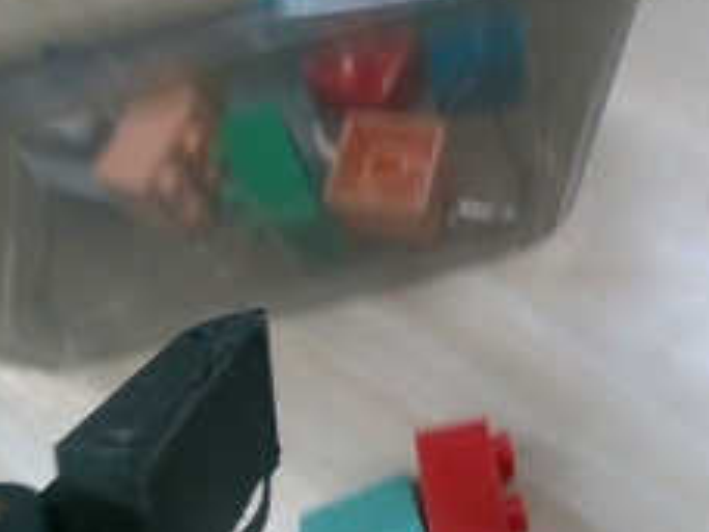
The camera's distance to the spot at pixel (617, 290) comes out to 204 mm.
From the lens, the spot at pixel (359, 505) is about 179 mm away.
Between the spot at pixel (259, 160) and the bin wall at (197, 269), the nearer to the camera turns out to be the spot at pixel (259, 160).
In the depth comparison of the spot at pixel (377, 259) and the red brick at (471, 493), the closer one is the red brick at (471, 493).
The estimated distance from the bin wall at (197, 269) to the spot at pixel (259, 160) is 52 mm.
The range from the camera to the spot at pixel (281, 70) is 106 mm.
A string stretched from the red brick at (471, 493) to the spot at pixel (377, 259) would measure 73 mm.
